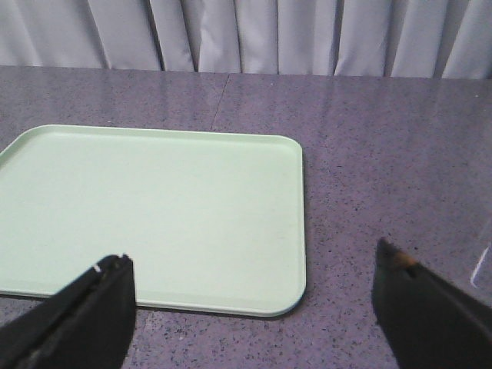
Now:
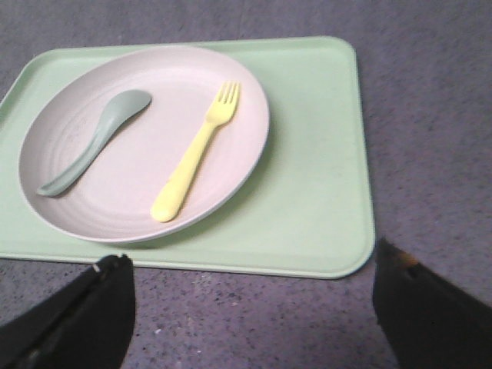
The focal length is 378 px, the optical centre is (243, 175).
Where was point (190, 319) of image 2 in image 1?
[138, 350]
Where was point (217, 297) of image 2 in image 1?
[166, 332]
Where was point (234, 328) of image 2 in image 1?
[177, 359]
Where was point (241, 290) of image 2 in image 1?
[188, 327]
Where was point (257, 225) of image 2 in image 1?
[209, 273]
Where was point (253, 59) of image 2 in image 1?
[220, 147]
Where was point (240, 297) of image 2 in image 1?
[186, 333]
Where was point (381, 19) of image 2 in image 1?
[324, 129]
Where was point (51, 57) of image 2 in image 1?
[46, 129]
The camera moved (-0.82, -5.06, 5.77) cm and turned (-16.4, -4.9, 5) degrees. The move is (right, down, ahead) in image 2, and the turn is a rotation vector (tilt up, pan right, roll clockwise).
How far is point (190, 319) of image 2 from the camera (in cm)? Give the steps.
Same point in image 1: (138, 350)
Lens distortion: small
With the camera's turn undone = (138, 350) rotated by (16.4, 4.9, -5) degrees = (189, 235)
Disparity in y = 235 − 319 = -84 px
Pixels from centre = 235 − 175 = 60 px
Depth = (focal length × move down − pixels from centre × move ahead) / disparity = (378 × (-5.06) − 60 × 5.77) / (-84) = (-1912.68 − 346.2) / (-84) = -2258.88 / (-84) = 26.9 cm
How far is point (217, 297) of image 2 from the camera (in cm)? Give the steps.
Same point in image 1: (166, 332)
Lens distortion: small
With the camera's turn undone = (166, 332) rotated by (16.4, 4.9, -5) degrees = (212, 219)
Disparity in y = 219 − 297 = -78 px
Pixels from centre = 219 − 175 = 44 px
Depth = (focal length × move down − pixels from centre × move ahead) / disparity = (378 × (-5.06) − 44 × 5.77) / (-78) = (-1912.68 − 253.88) / (-78) = -2166.56 / (-78) = 27.8 cm
